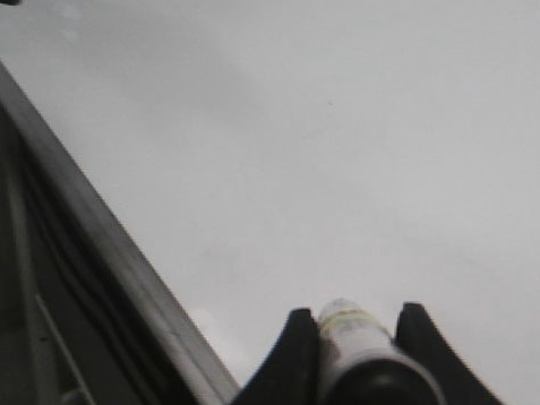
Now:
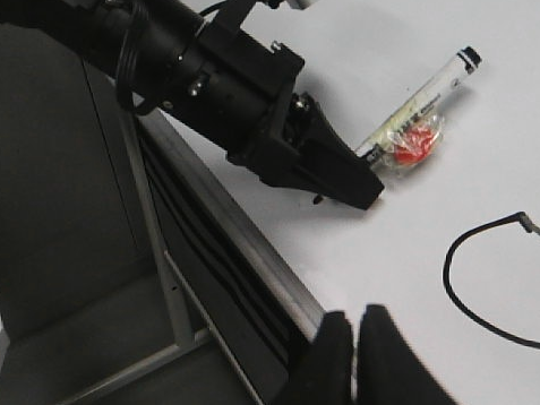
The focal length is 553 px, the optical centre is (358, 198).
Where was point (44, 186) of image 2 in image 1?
out of view
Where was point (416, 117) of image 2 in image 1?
moved
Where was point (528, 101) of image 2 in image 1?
[450, 123]
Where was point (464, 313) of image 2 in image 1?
hidden
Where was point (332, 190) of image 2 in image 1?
moved
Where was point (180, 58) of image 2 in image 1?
moved
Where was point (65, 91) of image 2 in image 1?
out of view
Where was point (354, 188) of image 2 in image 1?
moved
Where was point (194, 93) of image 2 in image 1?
moved
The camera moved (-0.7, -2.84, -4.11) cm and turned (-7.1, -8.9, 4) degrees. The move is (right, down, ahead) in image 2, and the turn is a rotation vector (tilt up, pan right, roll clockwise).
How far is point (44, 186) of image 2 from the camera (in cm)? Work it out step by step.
Match in image 1: out of view, so can't triangulate
Estimated depth: about 106.6 cm
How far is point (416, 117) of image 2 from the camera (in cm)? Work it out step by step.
Match in image 1: it moved, so can't triangulate
Estimated depth: about 35.8 cm
